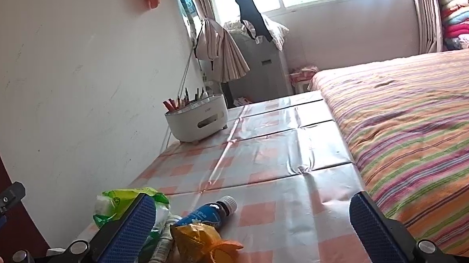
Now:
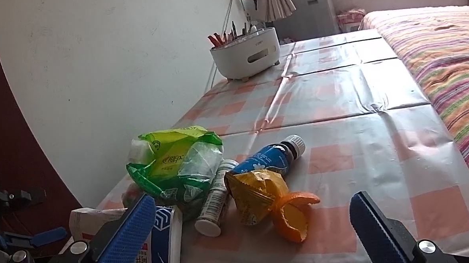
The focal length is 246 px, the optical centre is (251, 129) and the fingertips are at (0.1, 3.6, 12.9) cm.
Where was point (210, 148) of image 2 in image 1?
[159, 205]
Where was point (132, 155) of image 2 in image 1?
[98, 208]
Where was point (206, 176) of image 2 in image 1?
[155, 227]
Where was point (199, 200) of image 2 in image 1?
[151, 246]
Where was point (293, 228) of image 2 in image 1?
out of view
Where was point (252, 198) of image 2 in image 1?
[188, 244]
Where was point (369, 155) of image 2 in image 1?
[289, 210]
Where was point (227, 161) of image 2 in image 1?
[174, 216]
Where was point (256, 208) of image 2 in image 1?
[192, 251]
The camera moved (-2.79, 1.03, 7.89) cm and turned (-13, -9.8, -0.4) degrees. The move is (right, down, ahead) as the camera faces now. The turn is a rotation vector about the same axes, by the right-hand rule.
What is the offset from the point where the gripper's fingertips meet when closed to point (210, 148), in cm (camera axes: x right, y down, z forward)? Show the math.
Match in image 1: (159, 205)
Lens distortion: too large to triangulate
Estimated depth ≈ 28.9 cm
Right of the camera = (x - centre x) * depth / focal length = (210 - 251) * 28.9 / 246 = -4.8 cm
Down from the camera = (y - centre y) * depth / focal length = (148 - 129) * 28.9 / 246 = 2.2 cm
Offset = (right, down, depth) - fingertips = (-4.8, 2.2, 28.9) - (0.1, 3.6, 12.9) = (-4.9, -1.4, 16.0) cm
Between the fingers? no
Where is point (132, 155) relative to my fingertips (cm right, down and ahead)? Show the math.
Match in image 1: (98, 208)
Lens distortion: too large to triangulate
Estimated depth ≈ 28.9 cm
Right of the camera ≈ -15.3 cm
Down from the camera ≈ 3.3 cm
Offset = (right, down, depth) - fingertips = (-15.3, 3.3, 28.9) - (0.1, 3.6, 12.9) = (-15.4, -0.3, 16.0) cm
Between the fingers? no
